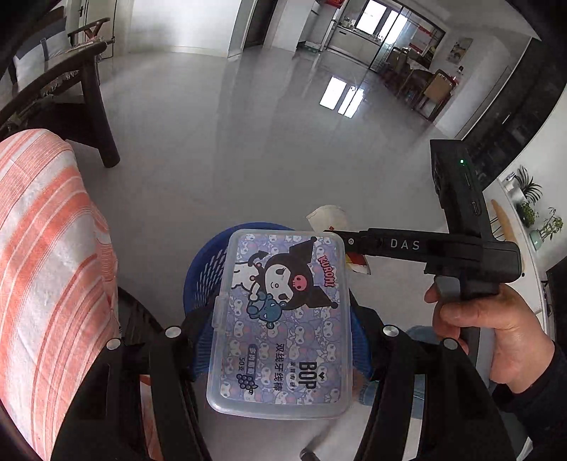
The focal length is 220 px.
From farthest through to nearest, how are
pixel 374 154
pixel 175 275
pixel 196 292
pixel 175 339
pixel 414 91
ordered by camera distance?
pixel 414 91 → pixel 374 154 → pixel 175 275 → pixel 196 292 → pixel 175 339

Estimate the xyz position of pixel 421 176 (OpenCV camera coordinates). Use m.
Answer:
(0.963, -0.428, 1.247)

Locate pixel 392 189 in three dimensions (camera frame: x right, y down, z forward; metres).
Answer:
(0.573, -0.250, 1.012)

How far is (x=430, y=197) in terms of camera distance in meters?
1.142

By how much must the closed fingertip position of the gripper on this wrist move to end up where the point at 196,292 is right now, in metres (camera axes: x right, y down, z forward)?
(-0.134, 0.049, 0.181)

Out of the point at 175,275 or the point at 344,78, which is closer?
the point at 175,275

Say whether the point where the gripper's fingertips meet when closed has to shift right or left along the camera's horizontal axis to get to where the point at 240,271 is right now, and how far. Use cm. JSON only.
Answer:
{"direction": "left", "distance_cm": 2.0}

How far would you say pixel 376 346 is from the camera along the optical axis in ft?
0.233

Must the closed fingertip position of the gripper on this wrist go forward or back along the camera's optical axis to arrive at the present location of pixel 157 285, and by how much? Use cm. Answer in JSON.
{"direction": "forward", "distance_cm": 35.9}

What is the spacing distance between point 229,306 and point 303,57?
3316 mm

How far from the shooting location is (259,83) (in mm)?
1273

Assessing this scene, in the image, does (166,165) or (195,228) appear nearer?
(195,228)

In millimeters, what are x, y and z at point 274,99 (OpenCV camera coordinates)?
(-55, -871, 1171)

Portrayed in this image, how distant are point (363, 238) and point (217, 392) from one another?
0.146 meters

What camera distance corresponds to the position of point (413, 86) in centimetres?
235.9

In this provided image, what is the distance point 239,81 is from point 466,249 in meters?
1.642

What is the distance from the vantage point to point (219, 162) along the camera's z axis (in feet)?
2.493

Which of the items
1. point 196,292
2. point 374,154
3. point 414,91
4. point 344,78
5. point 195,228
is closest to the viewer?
point 196,292

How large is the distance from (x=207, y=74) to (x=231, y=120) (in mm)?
752

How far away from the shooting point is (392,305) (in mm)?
661

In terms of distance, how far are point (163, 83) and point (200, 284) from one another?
1473mm

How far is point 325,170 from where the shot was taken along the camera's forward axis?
91.0 centimetres

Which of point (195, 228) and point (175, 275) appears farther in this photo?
point (195, 228)

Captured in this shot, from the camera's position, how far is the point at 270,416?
0.064 m

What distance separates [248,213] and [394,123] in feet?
6.115

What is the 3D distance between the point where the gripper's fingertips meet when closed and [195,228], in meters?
0.539

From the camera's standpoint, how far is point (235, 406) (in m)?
0.066
